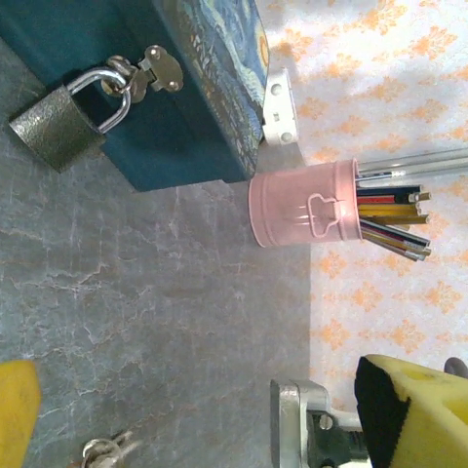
Q: If you covered the half of the photo that doesn't show the clasp at pixel [156, 70], which half would stay visible, right or left?
A: left
Q: To slide the padlock at pixel [62, 125] until it touches the clasp at pixel [156, 70], which way, left or right, must the padlock at pixel [62, 125] be pushed as seen in the image?
A: right
Q: If the hand sits mid-frame, which side of it, right or left, has more room to spare because of the padlock at pixel [62, 125]?
A: right
